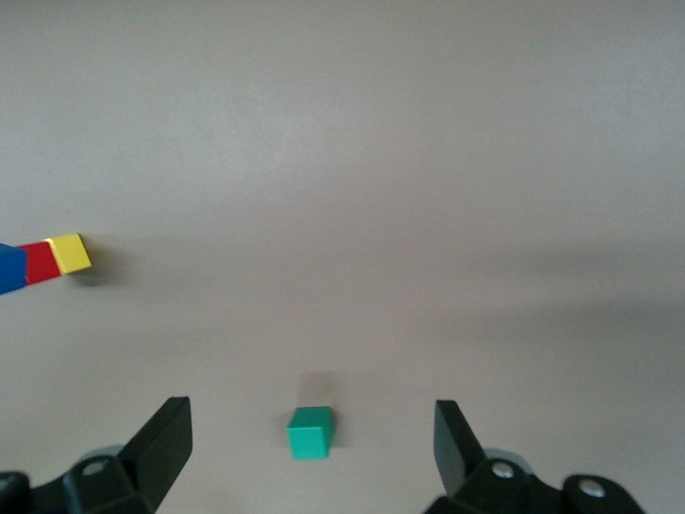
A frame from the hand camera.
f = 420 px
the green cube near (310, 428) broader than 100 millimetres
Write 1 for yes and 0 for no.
0
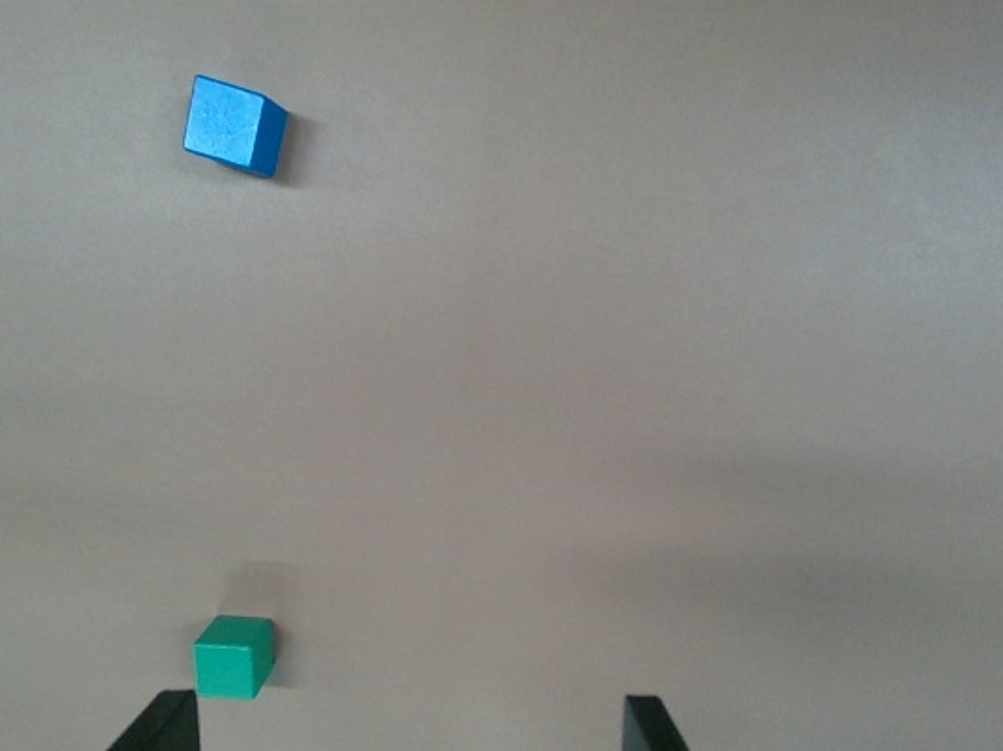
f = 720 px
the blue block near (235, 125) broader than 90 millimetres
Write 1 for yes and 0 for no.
0
